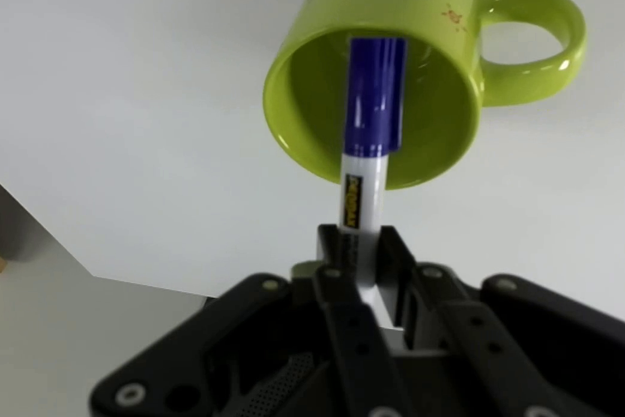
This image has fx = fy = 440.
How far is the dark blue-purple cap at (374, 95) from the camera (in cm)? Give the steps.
Physical size ≈ 3.7 cm
Edges: (371, 157), (378, 38)
Apparent size = √((378 - 371)² + (157 - 38)²) = 119 px
Depth = focal length × physical size / apparent size = 440 × 3.7 / 119 = 13.7 cm
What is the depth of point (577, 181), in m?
0.290
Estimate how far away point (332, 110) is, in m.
0.194
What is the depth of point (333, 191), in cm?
36.5
